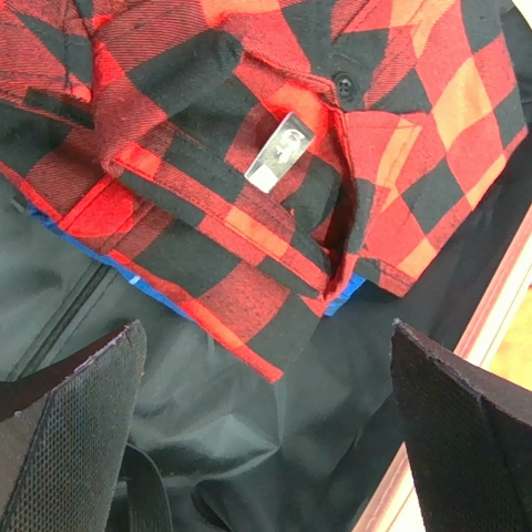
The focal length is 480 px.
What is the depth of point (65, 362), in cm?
10.8
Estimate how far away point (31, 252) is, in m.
0.264
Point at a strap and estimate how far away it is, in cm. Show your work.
Position in the image: (149, 507)
Edges: (128, 491), (163, 485)
Apparent span = sqrt((163 - 128)**2 + (491 - 485)**2) = 36 px
Physical span ~ 2.0 cm
Depth = focal length * physical span / apparent span = 480 * 2.0 / 36 = 26.7 cm
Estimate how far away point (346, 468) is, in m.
0.300
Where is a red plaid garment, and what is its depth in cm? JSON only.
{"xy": [120, 99], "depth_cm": 18.0}
